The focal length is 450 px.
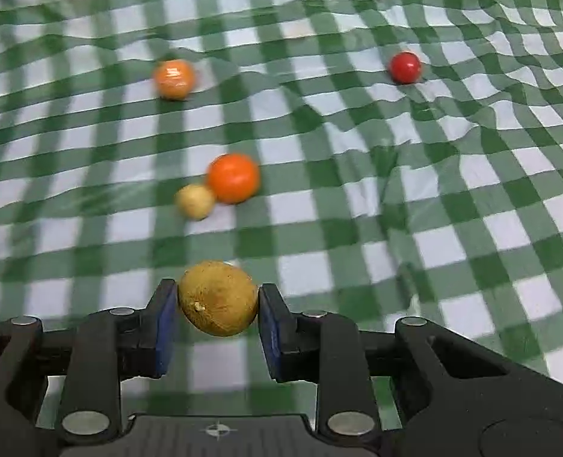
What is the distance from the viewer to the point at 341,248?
0.31 meters

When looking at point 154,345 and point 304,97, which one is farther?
point 304,97

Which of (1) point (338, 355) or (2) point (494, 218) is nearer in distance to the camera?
(1) point (338, 355)

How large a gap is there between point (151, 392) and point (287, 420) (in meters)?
0.21

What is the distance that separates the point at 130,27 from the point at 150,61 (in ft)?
0.21

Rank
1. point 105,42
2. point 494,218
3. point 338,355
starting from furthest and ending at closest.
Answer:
point 105,42
point 494,218
point 338,355

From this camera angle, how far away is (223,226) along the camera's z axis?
12.69 inches

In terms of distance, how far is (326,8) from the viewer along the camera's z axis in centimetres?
46.1

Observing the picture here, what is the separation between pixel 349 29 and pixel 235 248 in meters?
0.29

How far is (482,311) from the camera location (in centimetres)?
27.2

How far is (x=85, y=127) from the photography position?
393mm

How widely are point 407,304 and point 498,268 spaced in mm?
76

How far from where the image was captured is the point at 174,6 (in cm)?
45.3

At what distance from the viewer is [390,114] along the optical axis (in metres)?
0.38

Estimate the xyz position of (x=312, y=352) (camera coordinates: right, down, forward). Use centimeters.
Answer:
(0.7, 2.8, 9.9)

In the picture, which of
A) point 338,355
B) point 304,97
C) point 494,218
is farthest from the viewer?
point 304,97

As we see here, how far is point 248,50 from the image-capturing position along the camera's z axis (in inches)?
17.24

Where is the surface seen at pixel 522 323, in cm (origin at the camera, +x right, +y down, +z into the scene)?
(16.0, 6.5, 26.3)

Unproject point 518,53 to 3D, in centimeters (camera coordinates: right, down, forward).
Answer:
(27.8, -19.0, 43.8)

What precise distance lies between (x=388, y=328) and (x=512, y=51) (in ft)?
1.21

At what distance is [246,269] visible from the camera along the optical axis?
11.80 inches
